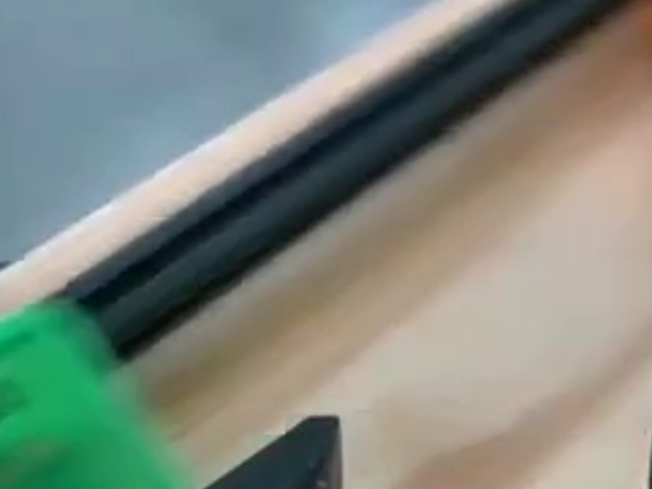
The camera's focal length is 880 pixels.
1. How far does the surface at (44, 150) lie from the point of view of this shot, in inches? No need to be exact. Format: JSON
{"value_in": 52}
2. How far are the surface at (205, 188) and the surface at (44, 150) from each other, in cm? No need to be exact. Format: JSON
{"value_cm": 112}
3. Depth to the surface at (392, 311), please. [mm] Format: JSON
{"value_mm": 250}
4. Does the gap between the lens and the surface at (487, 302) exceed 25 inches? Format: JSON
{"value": false}
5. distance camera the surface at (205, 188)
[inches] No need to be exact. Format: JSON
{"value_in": 10}
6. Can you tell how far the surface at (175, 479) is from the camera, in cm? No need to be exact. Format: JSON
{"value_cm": 17}
